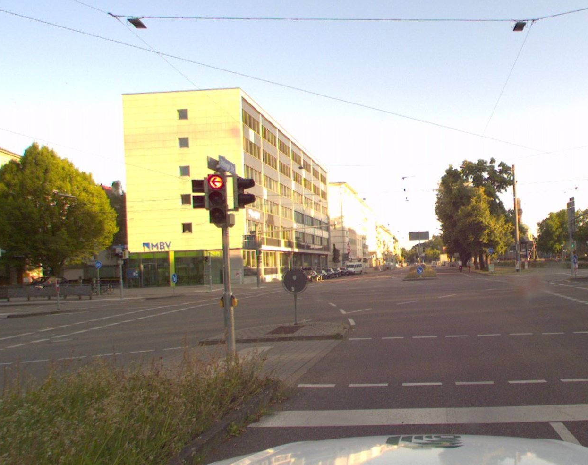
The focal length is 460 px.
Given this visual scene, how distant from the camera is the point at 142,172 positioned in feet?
200

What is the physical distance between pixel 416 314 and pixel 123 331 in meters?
8.70

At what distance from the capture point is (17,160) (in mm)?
66500

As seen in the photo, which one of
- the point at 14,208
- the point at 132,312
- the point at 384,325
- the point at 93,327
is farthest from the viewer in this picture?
the point at 14,208

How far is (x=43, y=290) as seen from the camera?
122 feet

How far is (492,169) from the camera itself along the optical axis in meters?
62.9

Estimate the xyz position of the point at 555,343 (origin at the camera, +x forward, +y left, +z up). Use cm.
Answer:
(765, -491, -207)

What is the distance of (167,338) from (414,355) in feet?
24.0

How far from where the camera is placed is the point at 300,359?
7.72 m

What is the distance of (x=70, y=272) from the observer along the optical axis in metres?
73.8

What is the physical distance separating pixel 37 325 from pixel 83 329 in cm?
332

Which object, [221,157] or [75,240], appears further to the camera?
[75,240]

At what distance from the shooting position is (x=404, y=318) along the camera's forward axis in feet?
41.7

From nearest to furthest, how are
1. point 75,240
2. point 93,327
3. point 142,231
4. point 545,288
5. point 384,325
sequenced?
point 384,325 < point 93,327 < point 545,288 < point 75,240 < point 142,231

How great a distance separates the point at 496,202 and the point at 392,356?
62.4m

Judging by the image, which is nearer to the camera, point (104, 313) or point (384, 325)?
point (384, 325)

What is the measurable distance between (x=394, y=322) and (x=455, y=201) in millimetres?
59515

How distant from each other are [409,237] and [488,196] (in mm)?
22789

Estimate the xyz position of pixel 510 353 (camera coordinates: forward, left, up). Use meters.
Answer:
(7.02, -3.64, -2.02)

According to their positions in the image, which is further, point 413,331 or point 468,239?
point 468,239

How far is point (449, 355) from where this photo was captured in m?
7.26

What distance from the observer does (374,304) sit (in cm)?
1714

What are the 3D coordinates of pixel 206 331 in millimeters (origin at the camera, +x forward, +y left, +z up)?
(13422, 2176, -2683)
